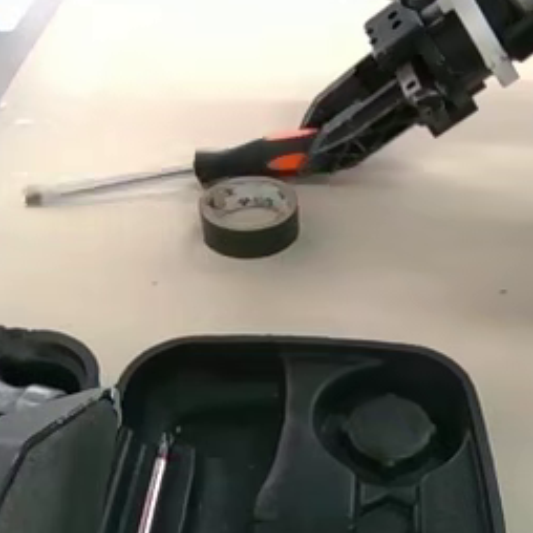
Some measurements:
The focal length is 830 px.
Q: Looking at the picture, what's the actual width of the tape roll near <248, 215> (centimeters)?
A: 5 cm
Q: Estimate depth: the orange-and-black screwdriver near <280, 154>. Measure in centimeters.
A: 46 cm
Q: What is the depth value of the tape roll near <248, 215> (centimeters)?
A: 43 cm
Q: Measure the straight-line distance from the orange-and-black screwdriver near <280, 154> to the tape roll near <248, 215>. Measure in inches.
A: 2 in
